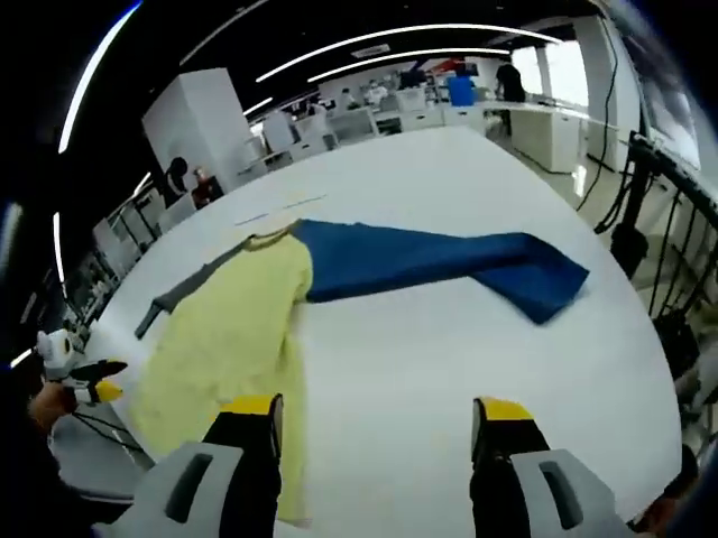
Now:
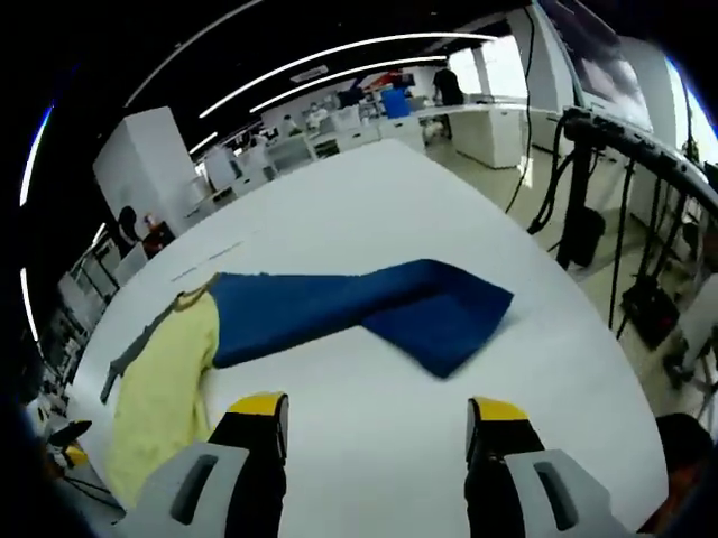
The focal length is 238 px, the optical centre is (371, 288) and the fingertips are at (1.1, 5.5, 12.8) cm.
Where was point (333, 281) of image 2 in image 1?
[438, 238]
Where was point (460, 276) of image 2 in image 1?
[549, 251]
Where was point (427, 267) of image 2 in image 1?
[525, 240]
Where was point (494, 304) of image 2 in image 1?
[572, 277]
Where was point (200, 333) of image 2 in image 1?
[290, 269]
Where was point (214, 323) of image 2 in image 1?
[306, 261]
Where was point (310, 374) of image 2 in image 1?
[413, 317]
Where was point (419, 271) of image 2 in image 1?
[518, 242]
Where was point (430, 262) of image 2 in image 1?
[527, 236]
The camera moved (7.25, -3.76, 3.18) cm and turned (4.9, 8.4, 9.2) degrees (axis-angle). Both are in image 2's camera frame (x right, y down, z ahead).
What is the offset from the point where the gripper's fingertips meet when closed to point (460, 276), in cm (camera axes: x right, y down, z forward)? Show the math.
In image 1: (549, 251)
Lens distortion: too large to triangulate
Depth by eye: about 19.3 cm
Right of the camera: about 7.5 cm
Down from the camera: about -1.1 cm
Offset = (right, down, depth) - fingertips = (7.5, -1.1, 19.3) - (1.1, 5.5, 12.8) = (6.4, -6.6, 6.5) cm
If I closed now, would that point be between the fingertips? no
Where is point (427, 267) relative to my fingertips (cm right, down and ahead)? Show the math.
In image 1: (525, 240)
Lens distortion: too large to triangulate
Depth by eye: about 20.8 cm
Right of the camera = (x - centre x) * depth / focal length = (427 - 371) * 20.8 / 238 = 4.9 cm
Down from the camera = (y - centre y) * depth / focal length = (267 - 288) * 20.8 / 238 = -1.8 cm
Offset = (right, down, depth) - fingertips = (4.9, -1.8, 20.8) - (1.1, 5.5, 12.8) = (3.8, -7.3, 8.0) cm
If I closed now, would that point be between the fingertips? no
